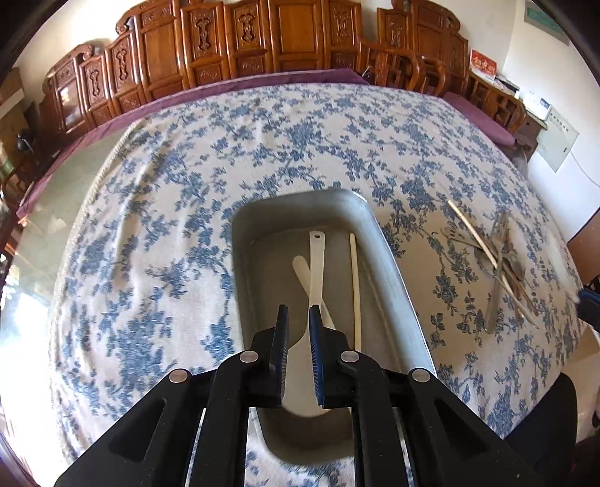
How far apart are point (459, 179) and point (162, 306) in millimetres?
460

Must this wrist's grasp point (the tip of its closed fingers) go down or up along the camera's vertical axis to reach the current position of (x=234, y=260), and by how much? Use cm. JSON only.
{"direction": "up", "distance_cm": 3.1}

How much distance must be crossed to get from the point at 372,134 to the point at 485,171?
0.254 m

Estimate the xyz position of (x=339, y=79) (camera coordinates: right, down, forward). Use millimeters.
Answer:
(186, -812, 827)

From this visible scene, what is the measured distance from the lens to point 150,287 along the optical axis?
0.210 metres

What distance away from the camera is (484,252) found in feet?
0.772

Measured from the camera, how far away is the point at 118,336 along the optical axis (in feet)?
0.590

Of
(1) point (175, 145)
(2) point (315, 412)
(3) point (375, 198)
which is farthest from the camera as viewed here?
(1) point (175, 145)

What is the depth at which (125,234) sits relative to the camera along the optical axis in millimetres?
245

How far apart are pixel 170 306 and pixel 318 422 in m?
0.176

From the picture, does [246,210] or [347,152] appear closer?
[246,210]

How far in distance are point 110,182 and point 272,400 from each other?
0.468 m

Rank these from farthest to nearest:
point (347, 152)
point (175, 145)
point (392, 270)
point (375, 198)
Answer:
point (175, 145), point (347, 152), point (375, 198), point (392, 270)

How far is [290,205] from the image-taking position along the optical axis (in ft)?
0.689

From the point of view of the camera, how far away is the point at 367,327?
193 millimetres

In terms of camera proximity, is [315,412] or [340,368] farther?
[315,412]

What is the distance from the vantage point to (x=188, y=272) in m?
0.221

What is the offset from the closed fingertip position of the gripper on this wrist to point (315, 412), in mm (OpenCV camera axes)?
(11, 78, 7)

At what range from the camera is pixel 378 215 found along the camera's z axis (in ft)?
0.853

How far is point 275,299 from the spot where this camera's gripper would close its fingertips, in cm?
8.1

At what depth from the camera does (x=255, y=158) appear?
31.4cm

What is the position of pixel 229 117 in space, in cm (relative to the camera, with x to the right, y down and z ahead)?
(-14.4, -28.0, 39.6)

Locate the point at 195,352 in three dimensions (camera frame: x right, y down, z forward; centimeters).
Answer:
(-9.4, 8.9, 18.0)

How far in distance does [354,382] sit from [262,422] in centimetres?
8.8

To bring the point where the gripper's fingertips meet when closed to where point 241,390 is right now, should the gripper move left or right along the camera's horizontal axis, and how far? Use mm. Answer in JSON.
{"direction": "left", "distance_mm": 18}

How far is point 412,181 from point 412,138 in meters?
0.142
